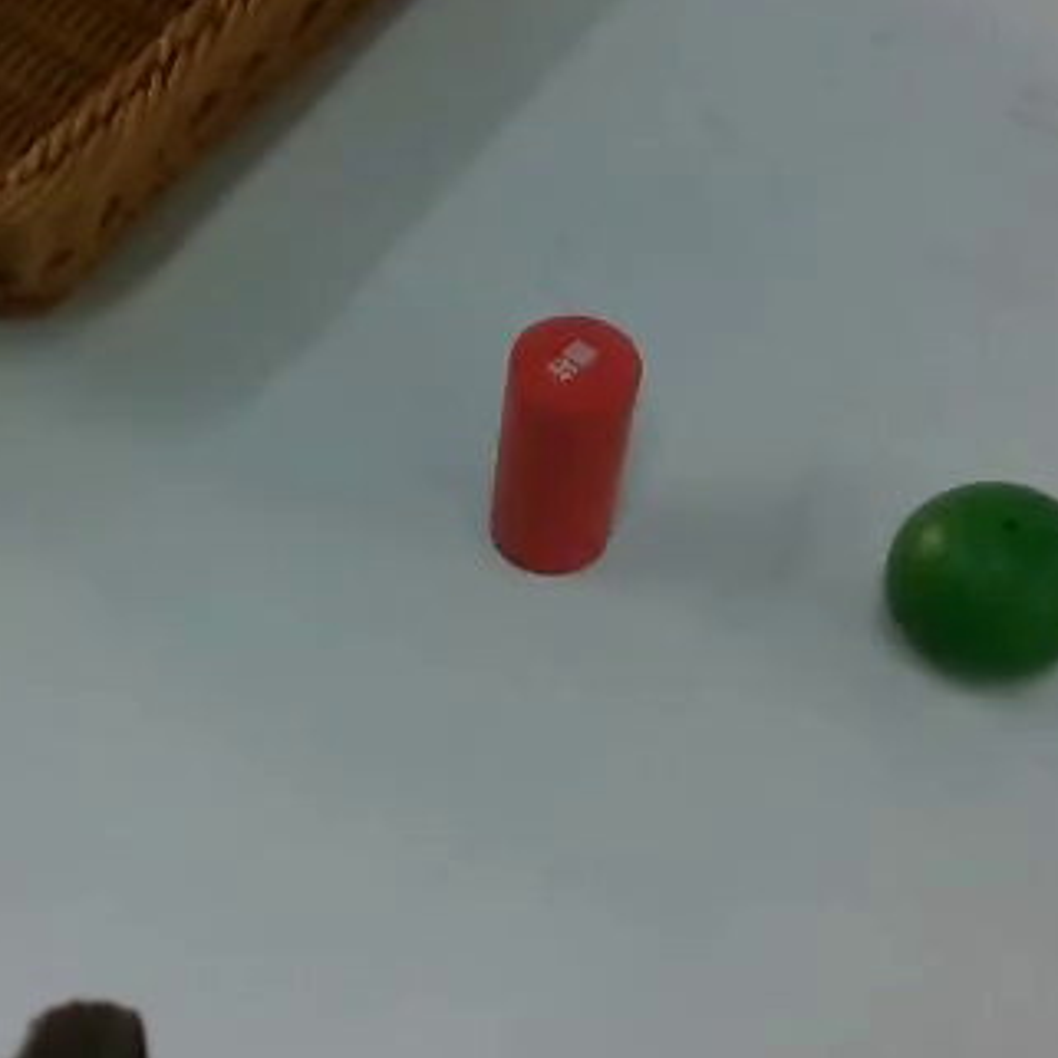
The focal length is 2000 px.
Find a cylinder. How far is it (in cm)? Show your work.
Pixel: (558, 446)
Edge pixels: (500, 435), (623, 454)
Size in pixels = √((623 − 500)² + (454 − 435)²) = 124 px
Physical size ≈ 2.7 cm
Depth = focal length × physical size / size in pixels = 2000 × 2.7 / 124 = 43.5 cm
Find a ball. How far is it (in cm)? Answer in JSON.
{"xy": [993, 581], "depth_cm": 42.3}
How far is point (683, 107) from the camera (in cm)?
56.8
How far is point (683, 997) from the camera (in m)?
0.410
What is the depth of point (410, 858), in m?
0.431
